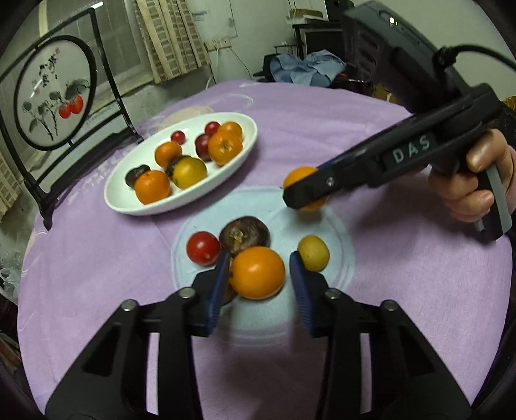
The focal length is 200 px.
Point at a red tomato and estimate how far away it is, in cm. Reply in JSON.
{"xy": [203, 248], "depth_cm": 15.2}
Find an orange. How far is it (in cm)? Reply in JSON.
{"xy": [257, 272], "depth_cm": 11.9}
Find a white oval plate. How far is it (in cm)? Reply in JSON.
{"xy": [122, 197], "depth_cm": 24.6}
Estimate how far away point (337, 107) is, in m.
0.344
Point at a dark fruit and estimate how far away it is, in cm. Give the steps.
Pixel: (245, 233)
Edges: (220, 243), (267, 227)
Apparent size = √((267 − 220)² + (243 − 227)²) = 50 px
True size ≈ 4.1 cm
Distance = focal length × true size ÷ apparent size = 200 × 4.1 ÷ 50 = 16.4 cm
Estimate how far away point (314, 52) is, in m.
1.150
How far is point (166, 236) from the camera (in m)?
0.196
